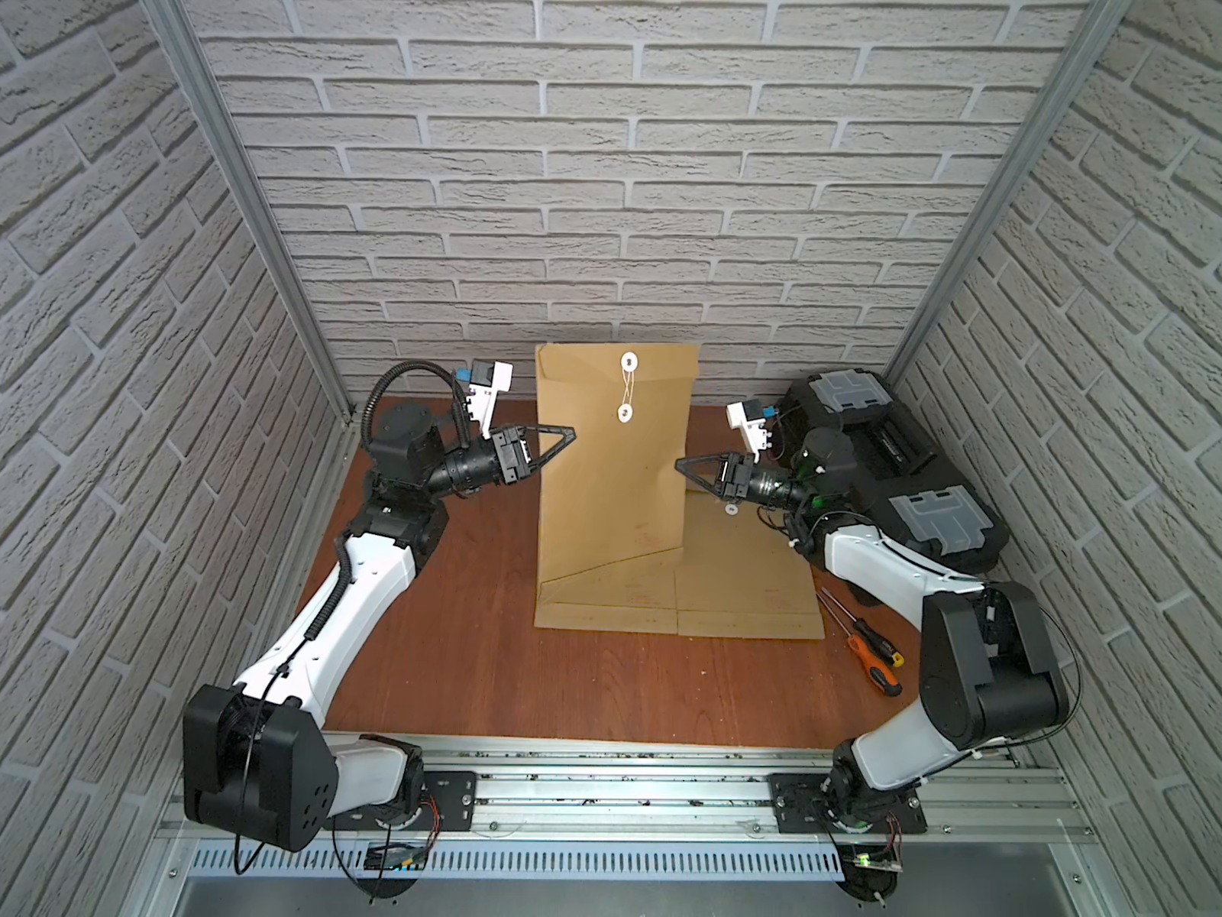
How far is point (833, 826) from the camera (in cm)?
73.6
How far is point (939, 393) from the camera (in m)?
1.051
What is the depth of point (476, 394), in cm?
64.3
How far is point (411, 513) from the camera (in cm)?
58.2
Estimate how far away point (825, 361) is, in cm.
117.9
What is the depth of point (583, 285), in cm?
104.3
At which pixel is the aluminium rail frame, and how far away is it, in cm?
(528, 825), 74.2 cm
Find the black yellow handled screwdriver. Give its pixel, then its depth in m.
(861, 625), 0.910 m
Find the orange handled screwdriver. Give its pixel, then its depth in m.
(888, 685), 0.841 m
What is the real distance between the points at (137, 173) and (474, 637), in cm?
77.4
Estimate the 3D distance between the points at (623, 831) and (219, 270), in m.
0.995
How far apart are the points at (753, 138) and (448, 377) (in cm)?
61.3
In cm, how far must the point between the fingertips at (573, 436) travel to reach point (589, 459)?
3.5
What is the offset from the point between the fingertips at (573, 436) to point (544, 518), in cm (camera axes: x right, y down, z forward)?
-3.6, 10.1, 1.3
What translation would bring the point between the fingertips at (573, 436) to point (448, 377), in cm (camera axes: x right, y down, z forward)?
-13.7, -6.3, -6.2
